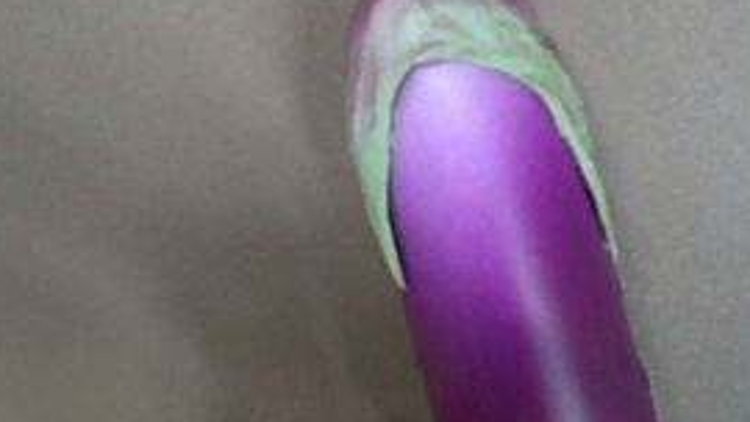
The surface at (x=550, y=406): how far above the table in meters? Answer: About 0.046 m
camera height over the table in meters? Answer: About 0.196 m
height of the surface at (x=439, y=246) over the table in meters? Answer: About 0.040 m
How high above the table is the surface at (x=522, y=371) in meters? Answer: About 0.045 m
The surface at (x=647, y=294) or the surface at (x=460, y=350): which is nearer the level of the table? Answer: The surface at (x=647, y=294)
